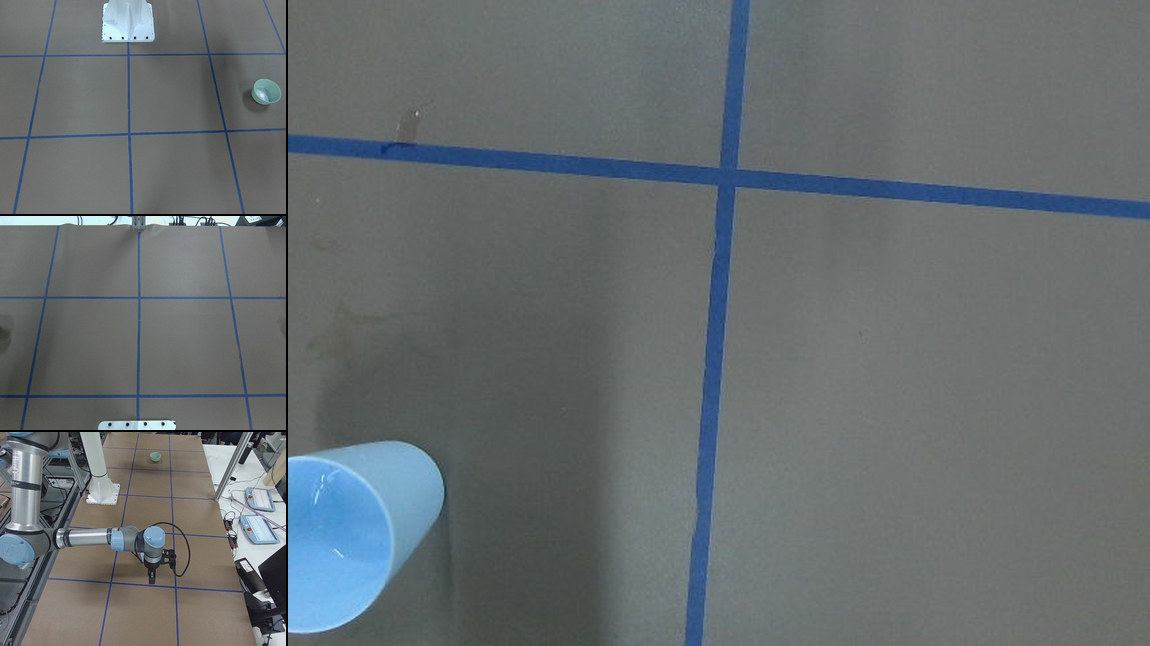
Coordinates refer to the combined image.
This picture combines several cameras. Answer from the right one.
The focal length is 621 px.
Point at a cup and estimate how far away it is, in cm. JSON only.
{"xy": [349, 552], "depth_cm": 33.3}
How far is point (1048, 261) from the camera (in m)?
0.371
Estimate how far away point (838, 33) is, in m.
0.362
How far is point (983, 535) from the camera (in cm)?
37.3
